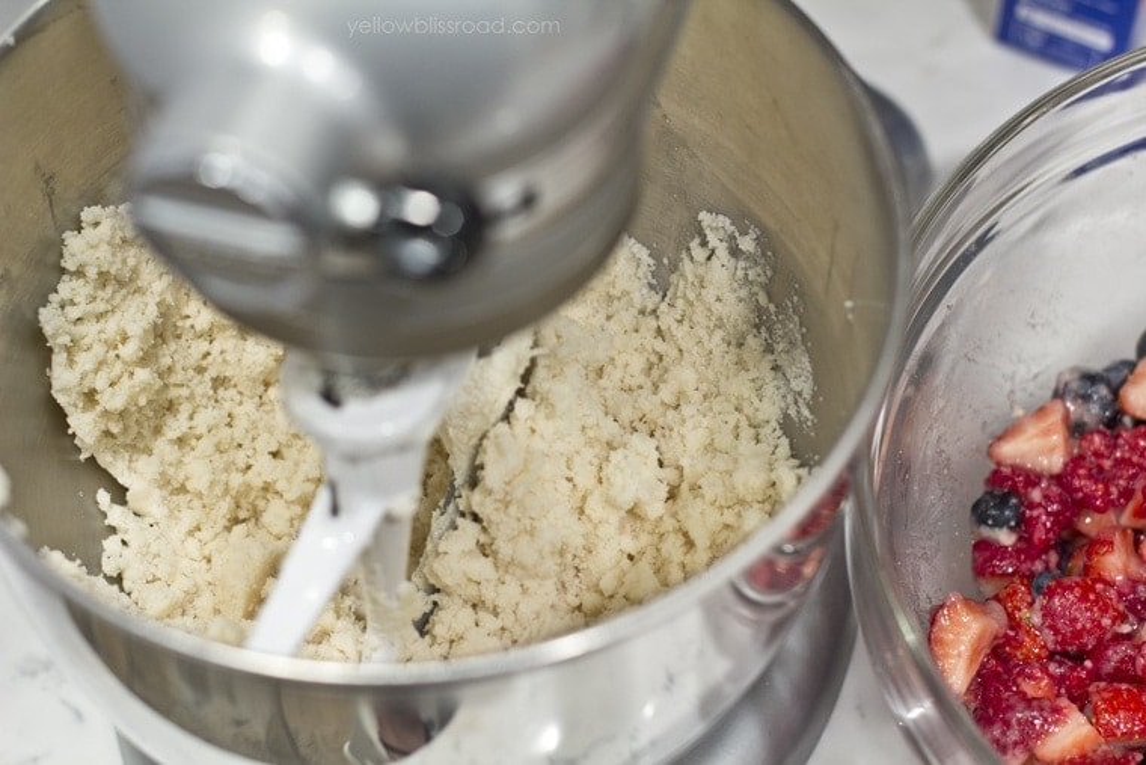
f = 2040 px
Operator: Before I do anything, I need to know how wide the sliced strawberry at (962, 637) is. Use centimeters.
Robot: Approximately 1.6 cm.
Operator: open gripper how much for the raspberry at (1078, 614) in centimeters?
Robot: 1.9 cm, roughly.
